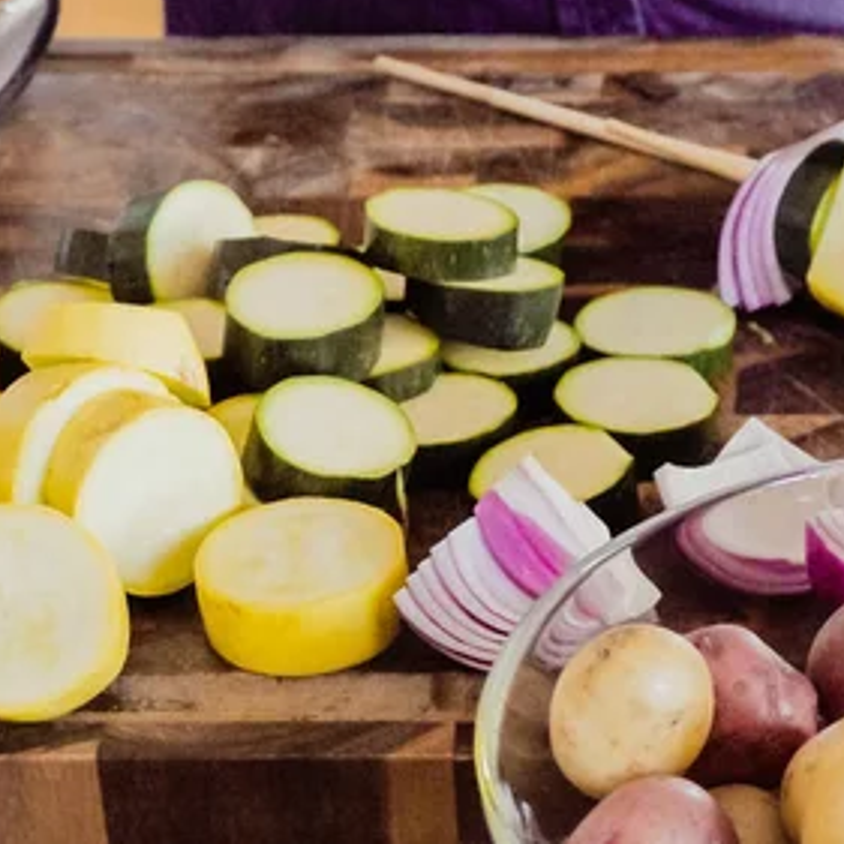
| camera depth of the yellow squash slice near column 301, row 587 | 73.9 cm |
| the yellow squash slice near column 301, row 587 width | 4.8 cm |
